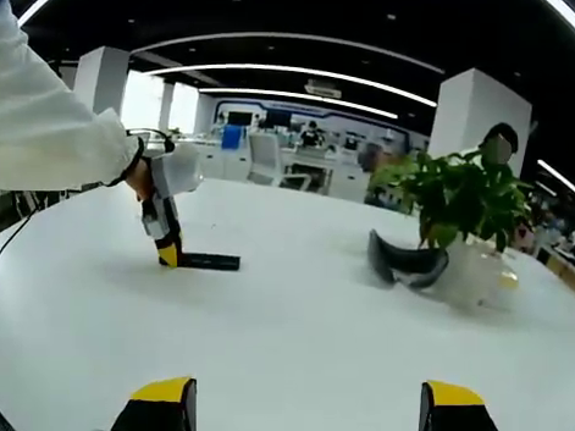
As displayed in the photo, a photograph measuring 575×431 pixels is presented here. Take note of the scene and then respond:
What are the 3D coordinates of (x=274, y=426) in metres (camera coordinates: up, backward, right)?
(-0.187, -0.174, -0.016)

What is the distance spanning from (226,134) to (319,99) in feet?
8.972

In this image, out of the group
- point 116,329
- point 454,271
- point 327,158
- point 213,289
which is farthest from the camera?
point 327,158

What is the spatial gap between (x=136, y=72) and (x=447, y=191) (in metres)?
5.374

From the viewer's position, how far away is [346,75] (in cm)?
417.0

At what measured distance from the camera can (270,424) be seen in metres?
0.176

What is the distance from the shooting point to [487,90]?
1994 millimetres

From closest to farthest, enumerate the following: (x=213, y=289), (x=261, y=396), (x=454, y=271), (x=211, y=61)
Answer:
1. (x=261, y=396)
2. (x=213, y=289)
3. (x=454, y=271)
4. (x=211, y=61)

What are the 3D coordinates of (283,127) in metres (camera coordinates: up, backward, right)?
(1.872, -5.241, -0.097)

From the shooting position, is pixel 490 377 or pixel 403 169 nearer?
pixel 490 377

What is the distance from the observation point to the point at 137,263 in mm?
409

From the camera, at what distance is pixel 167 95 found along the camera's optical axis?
486.6 centimetres

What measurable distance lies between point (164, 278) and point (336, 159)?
319.4 centimetres

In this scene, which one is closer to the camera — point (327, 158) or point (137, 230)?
point (137, 230)

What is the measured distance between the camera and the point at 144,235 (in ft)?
1.716

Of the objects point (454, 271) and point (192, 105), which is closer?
point (454, 271)

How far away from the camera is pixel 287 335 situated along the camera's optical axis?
30.1 cm

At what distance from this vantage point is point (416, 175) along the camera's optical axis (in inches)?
20.89

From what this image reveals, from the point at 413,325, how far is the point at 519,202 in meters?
0.348

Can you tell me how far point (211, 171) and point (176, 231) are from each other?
8.154 ft

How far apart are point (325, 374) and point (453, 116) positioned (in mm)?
3275

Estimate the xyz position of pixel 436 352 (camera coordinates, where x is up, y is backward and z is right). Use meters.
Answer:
(-0.188, -0.284, 0.213)

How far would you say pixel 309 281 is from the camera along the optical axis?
436 mm
